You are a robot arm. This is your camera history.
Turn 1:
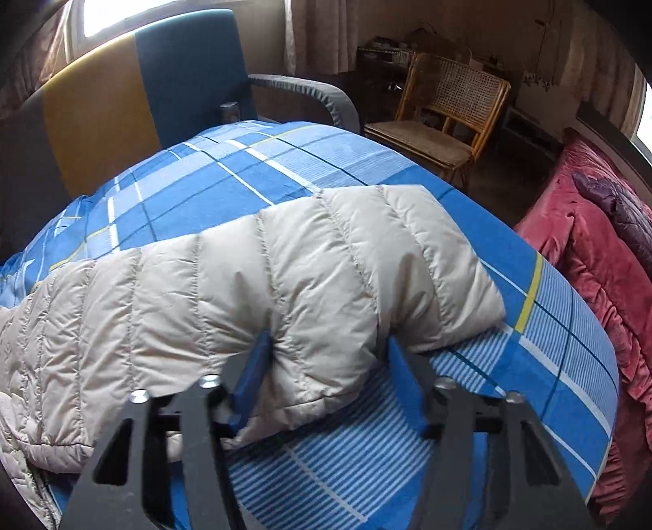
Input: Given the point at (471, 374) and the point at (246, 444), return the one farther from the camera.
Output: point at (471, 374)
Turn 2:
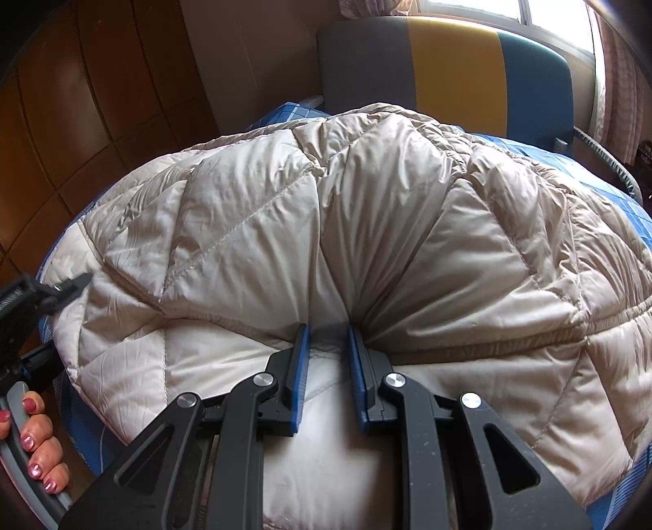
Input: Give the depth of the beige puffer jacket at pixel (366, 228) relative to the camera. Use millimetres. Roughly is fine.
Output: 106
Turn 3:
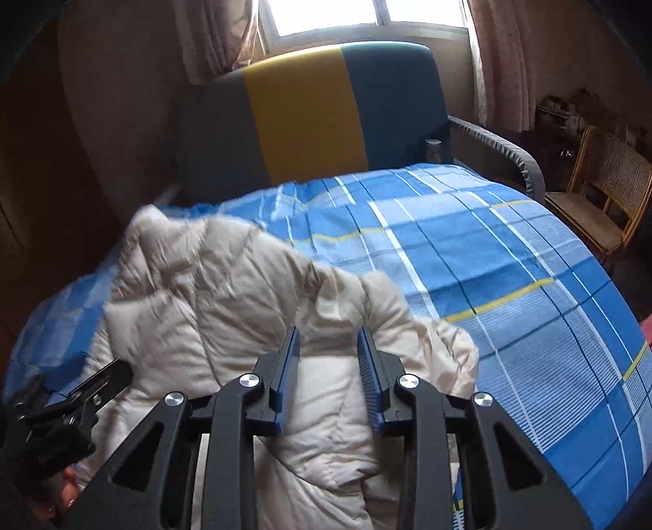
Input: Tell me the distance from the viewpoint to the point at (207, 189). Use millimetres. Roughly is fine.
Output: 909
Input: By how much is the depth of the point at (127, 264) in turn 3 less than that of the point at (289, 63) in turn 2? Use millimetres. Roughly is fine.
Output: 836
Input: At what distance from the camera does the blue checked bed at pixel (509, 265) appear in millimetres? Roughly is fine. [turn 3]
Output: 235
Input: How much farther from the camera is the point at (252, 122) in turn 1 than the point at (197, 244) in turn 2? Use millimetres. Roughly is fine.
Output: 415
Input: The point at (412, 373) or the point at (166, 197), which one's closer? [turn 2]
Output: point at (412, 373)
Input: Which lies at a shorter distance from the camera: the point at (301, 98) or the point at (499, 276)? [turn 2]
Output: point at (499, 276)
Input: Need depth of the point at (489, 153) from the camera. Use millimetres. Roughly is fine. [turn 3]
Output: 1036
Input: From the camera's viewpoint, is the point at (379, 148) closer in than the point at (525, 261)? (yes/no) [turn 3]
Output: no
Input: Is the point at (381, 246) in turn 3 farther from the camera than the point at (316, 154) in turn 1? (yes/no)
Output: yes
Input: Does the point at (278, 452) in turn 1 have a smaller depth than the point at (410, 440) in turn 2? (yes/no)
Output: no
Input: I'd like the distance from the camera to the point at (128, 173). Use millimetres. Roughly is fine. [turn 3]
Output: 1146
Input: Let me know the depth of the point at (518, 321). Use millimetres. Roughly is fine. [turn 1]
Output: 136
